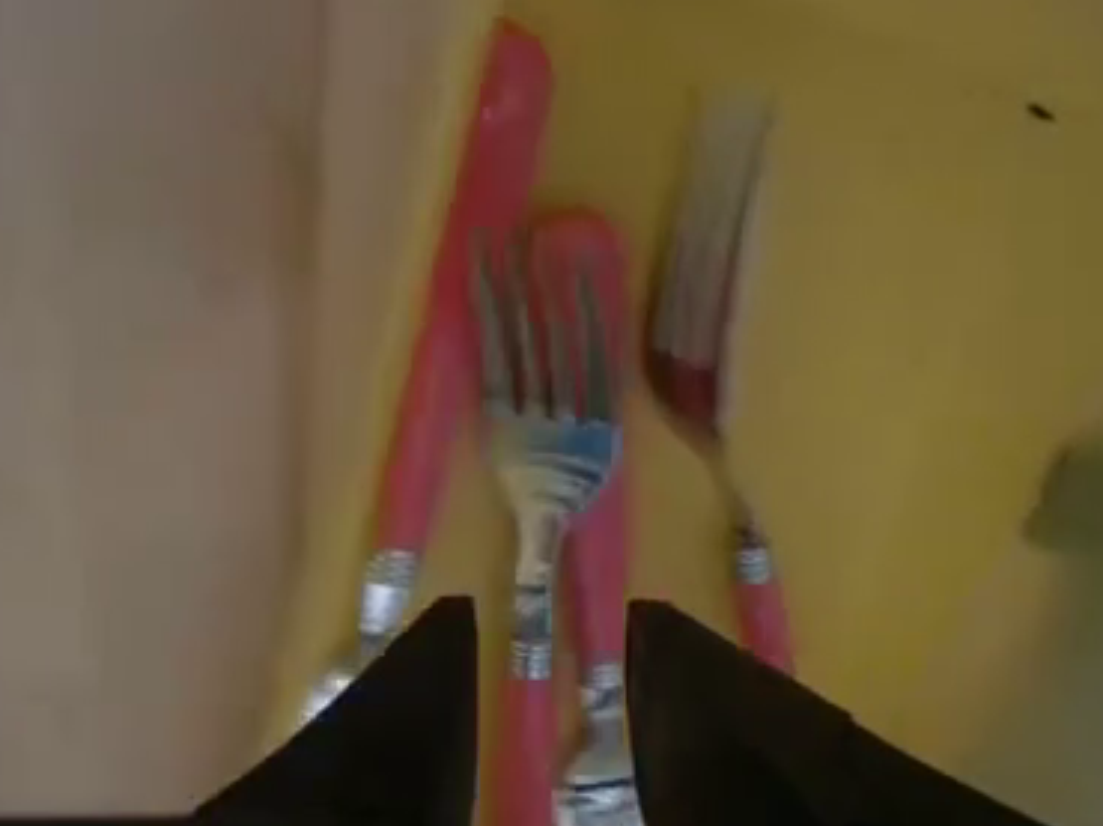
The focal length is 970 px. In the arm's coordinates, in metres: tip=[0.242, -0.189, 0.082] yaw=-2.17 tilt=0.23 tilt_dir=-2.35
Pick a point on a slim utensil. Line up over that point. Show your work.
Slim utensil: at (696, 299)
Spot straight below the gripper: (436, 411)
Offset right in the image ≈ 0.053 m
Offset up in the image ≈ 0.019 m
Image right, in the arm's axes = (cos(yaw), sin(yaw)) = (cos(-2.17), sin(-2.17)) = (-0.564, -0.826)
Image up, in the arm's axes = (-sin(yaw), cos(yaw)) = (0.826, -0.564)
Move = offset right * image right + offset up * image up = 0.053 * (-0.564, -0.826) + 0.019 * (0.826, -0.564) = (-0.014, -0.054) m
Goal = tip + move = (0.242, -0.189) + (-0.014, -0.054) = (0.228, -0.243) m
Distance to move = sqrt((-0.014)^2 + (-0.054)^2) = 0.056 m
Lined up before moving (within 0.02 m)? 0.056 >= 0.02, so no
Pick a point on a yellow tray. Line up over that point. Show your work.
Yellow tray: at (1086, 356)
Spot straight below the gripper: (436, 411)
Offset right in the image ≈ 0.155 m
Offset up in the image ≈ 0.000 m
Image right, in the arm's axes = (cos(yaw), sin(yaw)) = (cos(-2.17), sin(-2.17)) = (-0.564, -0.826)
Image up, in the arm's axes = (-sin(yaw), cos(yaw)) = (0.826, -0.564)
Move = offset right * image right + offset up * image up = 0.155 * (-0.564, -0.826) + 0.000 * (0.826, -0.564) = (-0.087, -0.128) m
Goal = tip + move = (0.242, -0.189) + (-0.087, -0.128) = (0.155, -0.317) m
Distance to move = sqrt((-0.087)^2 + (-0.128)^2) = 0.155 m
Lined up before moving (within 0.02 m)? 0.155 >= 0.02, so no
